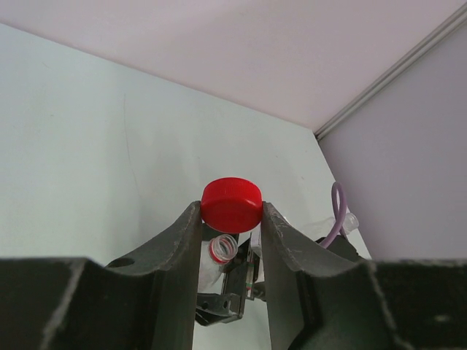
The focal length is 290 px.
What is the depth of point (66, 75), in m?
0.543
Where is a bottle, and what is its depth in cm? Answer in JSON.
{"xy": [317, 230], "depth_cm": 47.3}
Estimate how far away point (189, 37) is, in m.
0.647
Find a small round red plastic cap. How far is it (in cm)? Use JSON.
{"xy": [230, 200], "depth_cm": 13.4}
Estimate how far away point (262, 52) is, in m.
0.730
